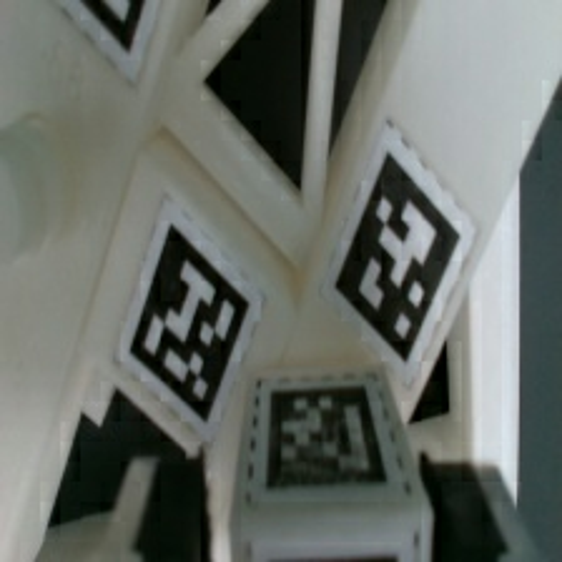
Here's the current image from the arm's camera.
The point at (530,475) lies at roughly twenty-one centimetres from the camera.
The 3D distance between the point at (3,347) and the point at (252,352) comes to six centimetres.
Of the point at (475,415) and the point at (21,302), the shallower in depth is the point at (21,302).
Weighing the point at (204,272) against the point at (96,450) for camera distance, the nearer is the point at (204,272).
